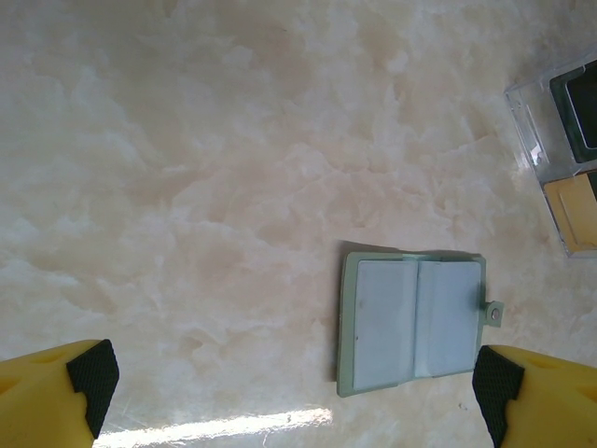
- I want the one farther from the camera, the point at (249,78) or the point at (469,200). Answer in a sentence.
- Depth comparison of the point at (249,78) and the point at (469,200): the farther is the point at (469,200).
- Calculate the distance from the point at (391,279) to the point at (249,78). Answer in a sentence.
- In the real scene, the point at (391,279) and the point at (249,78) are separated by 178 mm, point to point.
- Which object lies further away from the lens, the point at (52,41) or the point at (505,128)? Answer in a sentence.
- Of the point at (52,41) and the point at (505,128), the more remote from the camera is the point at (505,128).
- How far back from the lens is the point at (391,279)? Answer in a sentence.
- In this image, the depth of the point at (391,279) is roughly 283 mm.
- From where this photo was taken, how far away is the point at (573,319)? Answer in a sentence.
- The range from the camera to the point at (573,319) is 402 mm.
